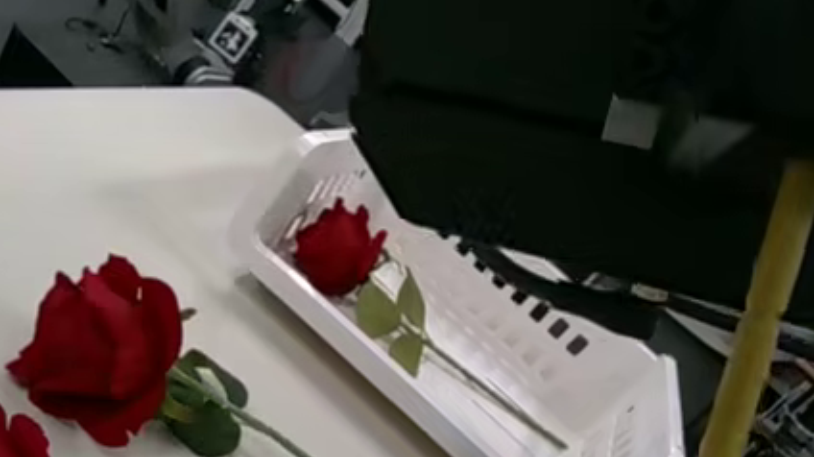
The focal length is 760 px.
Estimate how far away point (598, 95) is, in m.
0.107
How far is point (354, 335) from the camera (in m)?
0.548
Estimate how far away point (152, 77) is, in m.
2.332
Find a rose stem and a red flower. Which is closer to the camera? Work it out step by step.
Rose stem: pixel (177, 373), depth ~ 40.3 cm
Red flower: pixel (110, 352), depth ~ 35.4 cm
Comparison: 35.4 < 40.3
Answer: red flower
